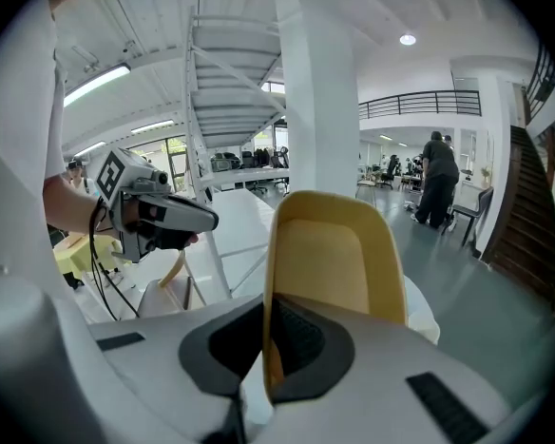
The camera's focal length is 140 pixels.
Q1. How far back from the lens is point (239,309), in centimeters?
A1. Roughly 7.8 cm from the viewpoint.

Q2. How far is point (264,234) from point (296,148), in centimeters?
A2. My estimate is 59.1 cm.

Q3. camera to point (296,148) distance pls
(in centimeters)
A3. The camera is 58.9 cm from point (296,148).

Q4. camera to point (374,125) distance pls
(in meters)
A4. 4.186 m.

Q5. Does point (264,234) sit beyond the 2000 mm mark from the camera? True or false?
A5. false

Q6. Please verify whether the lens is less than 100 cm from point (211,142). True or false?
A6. false

